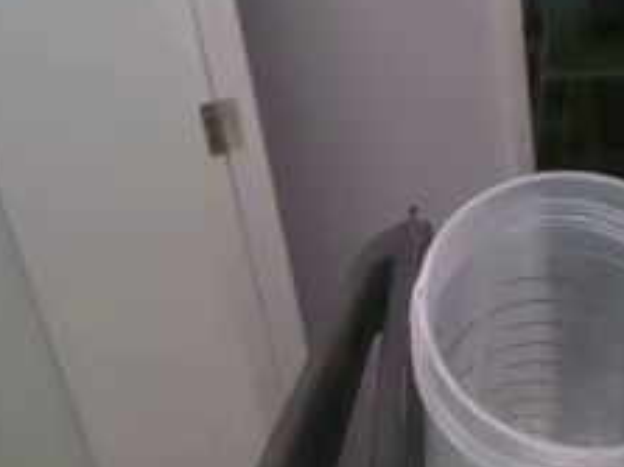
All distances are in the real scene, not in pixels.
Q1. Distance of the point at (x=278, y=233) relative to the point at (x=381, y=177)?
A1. about 21.3 cm

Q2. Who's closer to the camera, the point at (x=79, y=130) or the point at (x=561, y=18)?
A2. the point at (x=79, y=130)

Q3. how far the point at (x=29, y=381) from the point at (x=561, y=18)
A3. about 210.8 cm

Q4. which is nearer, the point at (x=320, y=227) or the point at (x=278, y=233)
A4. the point at (x=278, y=233)

